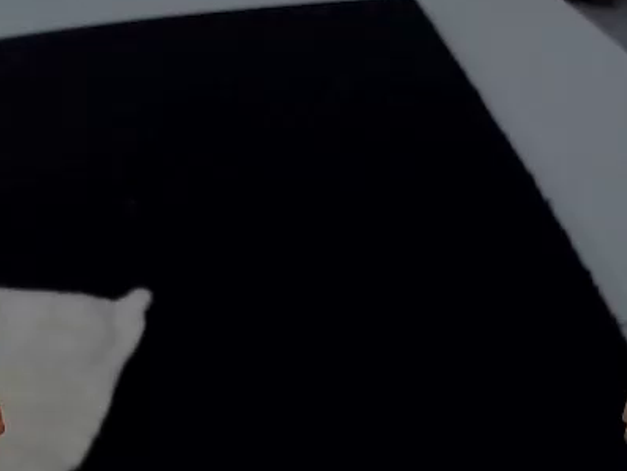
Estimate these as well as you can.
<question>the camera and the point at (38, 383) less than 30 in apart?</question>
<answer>Yep.</answer>
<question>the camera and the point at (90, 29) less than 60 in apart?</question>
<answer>Yep.</answer>
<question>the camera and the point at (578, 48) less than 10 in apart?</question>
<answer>Nope.</answer>
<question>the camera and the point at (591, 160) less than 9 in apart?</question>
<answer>Nope.</answer>
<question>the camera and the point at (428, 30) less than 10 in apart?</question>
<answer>Nope.</answer>
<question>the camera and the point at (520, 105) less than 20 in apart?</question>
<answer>Nope.</answer>
